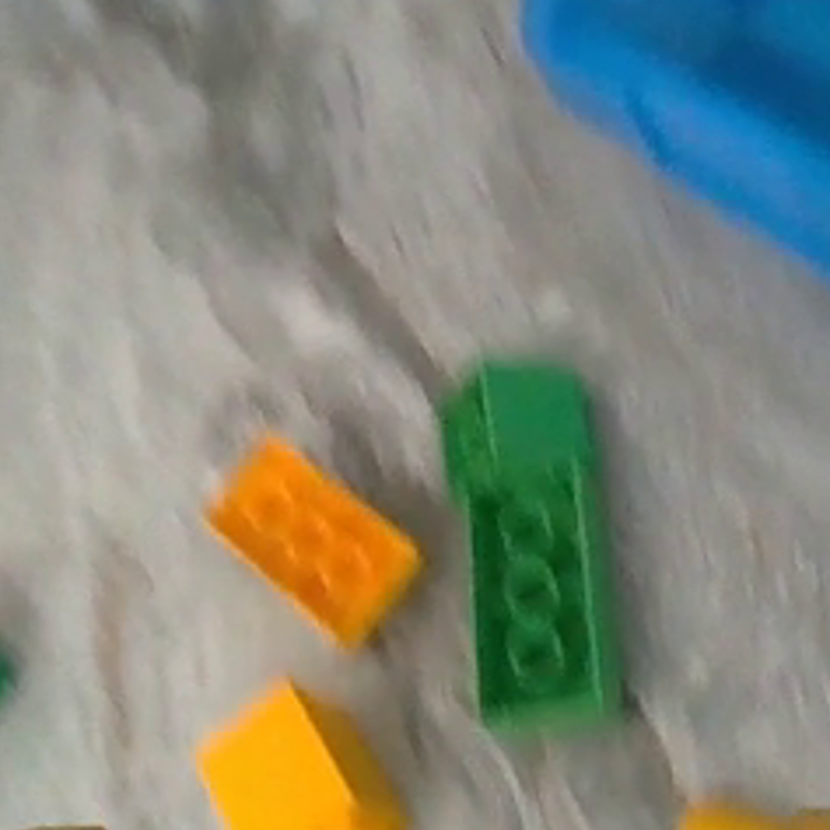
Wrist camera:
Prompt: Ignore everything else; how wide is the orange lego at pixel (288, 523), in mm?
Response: around 32 millimeters

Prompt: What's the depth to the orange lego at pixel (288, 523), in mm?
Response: around 375 millimeters

